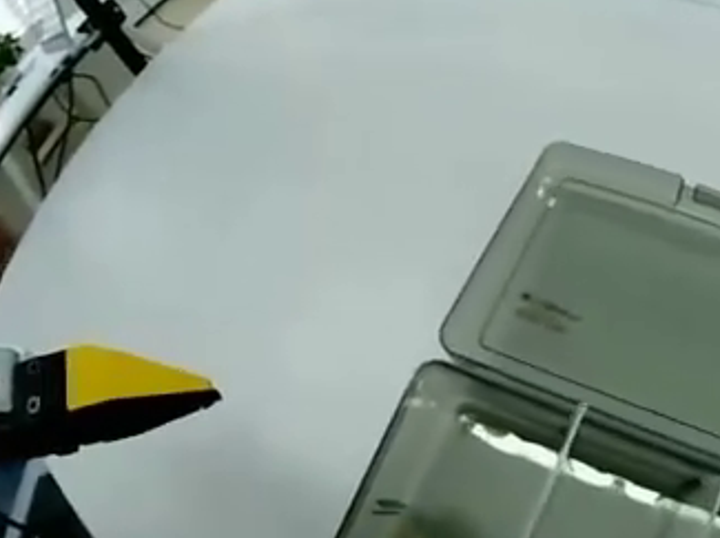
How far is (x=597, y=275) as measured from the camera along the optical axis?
16.6 cm

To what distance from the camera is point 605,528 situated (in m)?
0.137

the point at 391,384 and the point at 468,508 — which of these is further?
the point at 391,384

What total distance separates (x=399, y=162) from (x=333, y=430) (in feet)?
0.510

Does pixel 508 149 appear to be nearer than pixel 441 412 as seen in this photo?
No

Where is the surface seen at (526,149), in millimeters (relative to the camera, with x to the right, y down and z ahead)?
(88, -69, 243)

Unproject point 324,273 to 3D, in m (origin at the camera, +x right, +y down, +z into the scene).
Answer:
(-0.019, 0.002, 0.253)

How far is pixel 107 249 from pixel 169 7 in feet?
14.145

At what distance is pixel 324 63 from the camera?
1.227ft

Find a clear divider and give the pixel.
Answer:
(554, 470)

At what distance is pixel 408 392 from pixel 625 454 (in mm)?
81

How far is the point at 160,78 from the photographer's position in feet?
1.774

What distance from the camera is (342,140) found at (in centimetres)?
30.5

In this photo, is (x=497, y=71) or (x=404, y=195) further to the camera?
(x=497, y=71)

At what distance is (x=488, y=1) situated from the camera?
1.136 feet

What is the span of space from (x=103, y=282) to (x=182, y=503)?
0.693 feet

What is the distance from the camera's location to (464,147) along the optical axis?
0.260m

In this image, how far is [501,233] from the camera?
18.2cm
